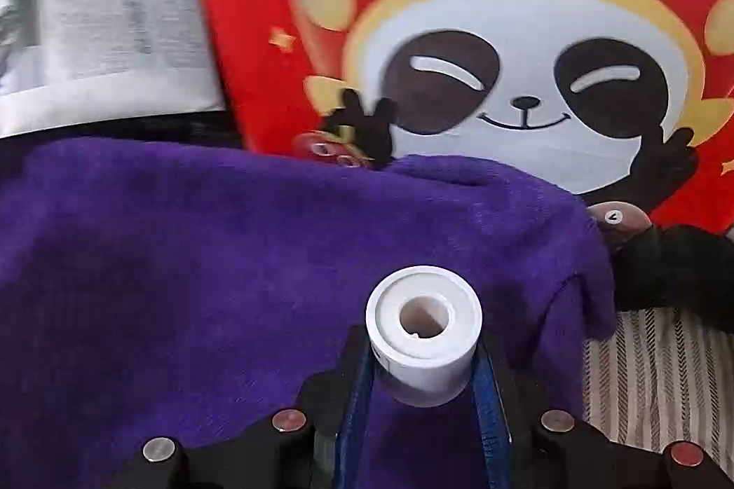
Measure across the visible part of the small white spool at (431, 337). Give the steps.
True span ~ 2.6 cm
Endpoints: (366, 322), (475, 348)
Span in the image = sqrt((475 - 366)**2 + (348 - 322)**2) = 112 px
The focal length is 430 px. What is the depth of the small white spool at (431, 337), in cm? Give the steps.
Distance = focal length * true span / span in the image = 430 * 2.6 / 112 = 10.0 cm
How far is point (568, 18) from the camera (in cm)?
10.5
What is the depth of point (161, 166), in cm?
15.5
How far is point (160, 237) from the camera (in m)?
0.164
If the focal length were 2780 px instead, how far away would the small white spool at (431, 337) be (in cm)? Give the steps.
Distance = focal length * true span / span in the image = 2780 * 2.6 / 112 = 64.5 cm
